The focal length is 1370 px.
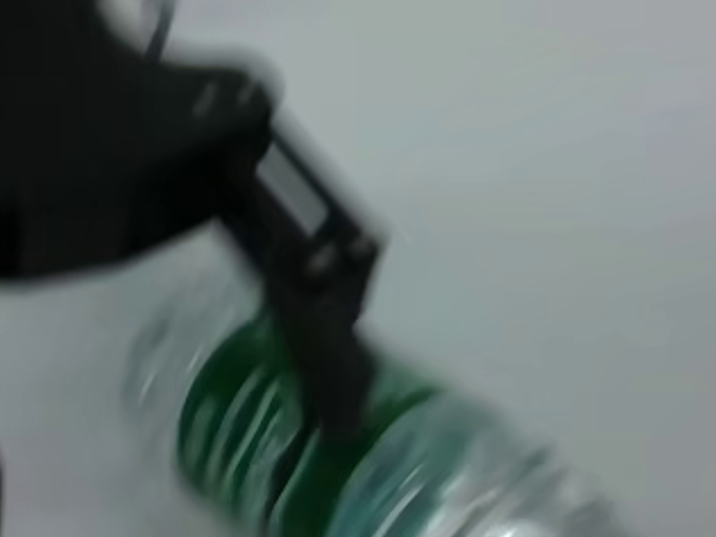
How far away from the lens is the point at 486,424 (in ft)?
1.05

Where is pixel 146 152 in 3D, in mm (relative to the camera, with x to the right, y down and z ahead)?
(-39, -21, 254)

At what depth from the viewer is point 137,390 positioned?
1.183 feet

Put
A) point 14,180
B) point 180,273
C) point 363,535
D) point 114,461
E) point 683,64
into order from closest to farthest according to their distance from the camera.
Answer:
point 14,180 < point 363,535 < point 114,461 < point 180,273 < point 683,64

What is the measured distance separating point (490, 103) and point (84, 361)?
0.629 feet

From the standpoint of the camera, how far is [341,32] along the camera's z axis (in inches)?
22.45

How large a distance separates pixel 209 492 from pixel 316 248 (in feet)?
0.33

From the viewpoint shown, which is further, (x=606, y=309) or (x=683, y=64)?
(x=683, y=64)

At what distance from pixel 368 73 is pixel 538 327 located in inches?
6.30

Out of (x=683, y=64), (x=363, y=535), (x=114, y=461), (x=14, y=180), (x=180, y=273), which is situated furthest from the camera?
(x=683, y=64)

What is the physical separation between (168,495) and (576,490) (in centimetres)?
12.6

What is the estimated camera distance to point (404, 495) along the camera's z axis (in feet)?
1.01

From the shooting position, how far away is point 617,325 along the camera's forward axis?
42.8 centimetres

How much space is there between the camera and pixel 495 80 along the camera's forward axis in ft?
1.76

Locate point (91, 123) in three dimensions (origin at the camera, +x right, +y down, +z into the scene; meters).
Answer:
(-0.049, -0.027, 0.256)

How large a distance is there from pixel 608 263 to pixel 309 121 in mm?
135

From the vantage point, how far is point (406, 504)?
0.31 meters

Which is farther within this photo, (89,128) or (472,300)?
(472,300)

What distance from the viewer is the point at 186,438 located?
1.121ft

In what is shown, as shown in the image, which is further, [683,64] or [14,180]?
[683,64]

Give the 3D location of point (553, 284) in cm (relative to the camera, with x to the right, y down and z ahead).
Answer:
(6.4, 0.5, 44.4)

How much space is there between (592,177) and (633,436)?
0.407ft

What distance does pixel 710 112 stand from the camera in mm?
513
